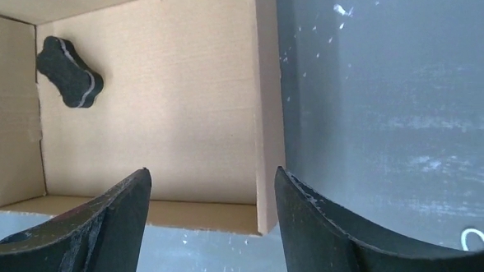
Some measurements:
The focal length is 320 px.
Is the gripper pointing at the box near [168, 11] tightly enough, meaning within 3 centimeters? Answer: no
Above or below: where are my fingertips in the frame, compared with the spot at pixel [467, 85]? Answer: below
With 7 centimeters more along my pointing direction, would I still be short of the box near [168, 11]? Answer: yes
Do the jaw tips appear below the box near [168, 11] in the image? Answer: yes
